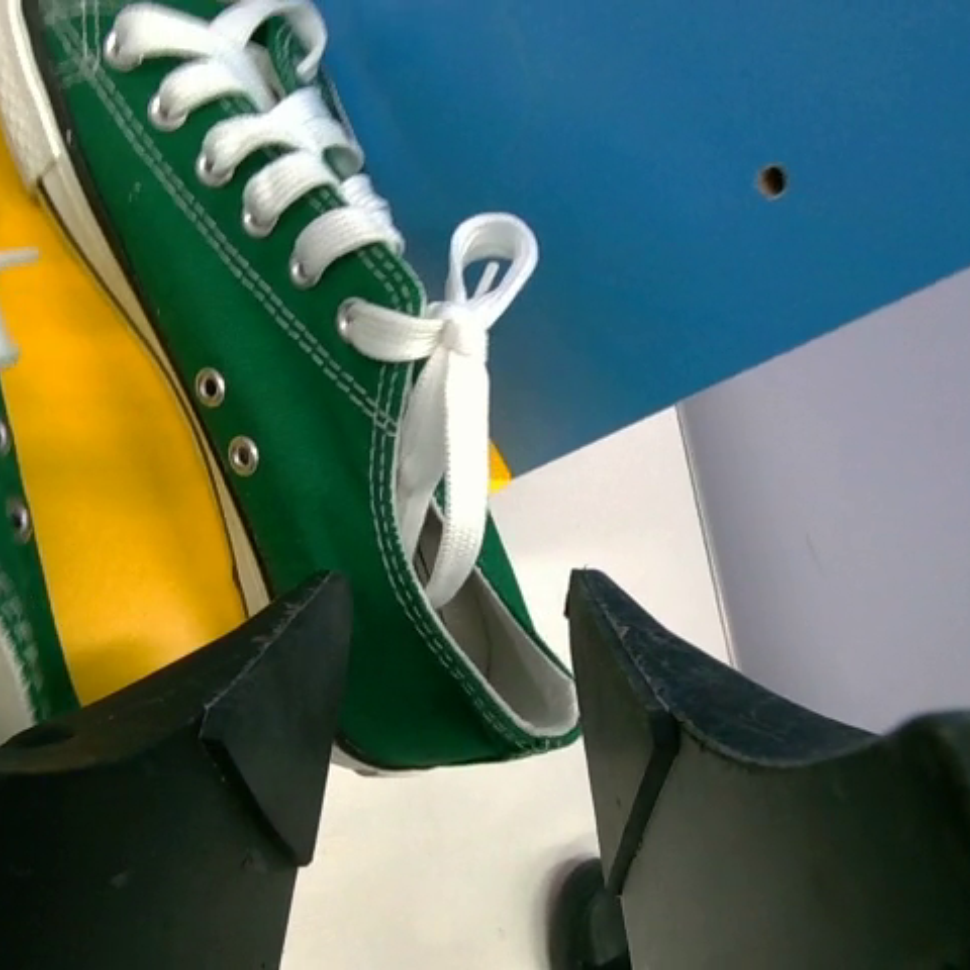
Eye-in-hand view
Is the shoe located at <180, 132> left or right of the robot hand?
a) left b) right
a
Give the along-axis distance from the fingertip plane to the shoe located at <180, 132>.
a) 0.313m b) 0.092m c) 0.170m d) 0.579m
b
